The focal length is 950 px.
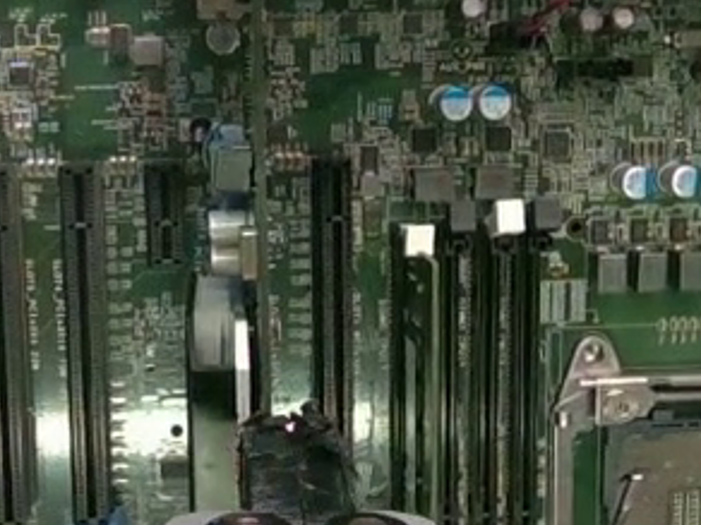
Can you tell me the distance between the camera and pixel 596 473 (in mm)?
259

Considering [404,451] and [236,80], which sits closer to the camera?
[236,80]

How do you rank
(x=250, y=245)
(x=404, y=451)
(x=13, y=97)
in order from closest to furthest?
1. (x=250, y=245)
2. (x=13, y=97)
3. (x=404, y=451)

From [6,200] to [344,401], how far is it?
0.320 feet

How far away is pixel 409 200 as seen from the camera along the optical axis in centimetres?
23.9

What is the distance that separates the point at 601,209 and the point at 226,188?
0.11 meters

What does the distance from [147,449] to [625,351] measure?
4.90 inches

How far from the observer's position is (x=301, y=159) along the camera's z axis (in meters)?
0.23

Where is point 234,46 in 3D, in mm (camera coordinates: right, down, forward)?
(-28, -52, 224)

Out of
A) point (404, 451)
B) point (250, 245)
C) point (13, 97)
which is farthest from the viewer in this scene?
point (404, 451)

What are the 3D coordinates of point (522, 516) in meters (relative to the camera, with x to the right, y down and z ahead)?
(0.043, 0.065, 0.259)

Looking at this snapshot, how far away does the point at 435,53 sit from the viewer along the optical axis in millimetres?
234

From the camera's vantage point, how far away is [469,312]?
0.805 feet

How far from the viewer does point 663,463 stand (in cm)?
26.2

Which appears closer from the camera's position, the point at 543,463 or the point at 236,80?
the point at 236,80

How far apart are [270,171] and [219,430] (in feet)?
0.26

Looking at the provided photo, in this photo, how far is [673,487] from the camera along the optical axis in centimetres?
26.3

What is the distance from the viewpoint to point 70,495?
240mm

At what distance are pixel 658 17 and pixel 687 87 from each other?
0.02 meters

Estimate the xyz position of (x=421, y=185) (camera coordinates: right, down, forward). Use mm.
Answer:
(17, -19, 237)

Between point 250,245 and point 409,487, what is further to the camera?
point 409,487

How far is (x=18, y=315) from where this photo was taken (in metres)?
0.23

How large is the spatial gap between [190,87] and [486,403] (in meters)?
0.11
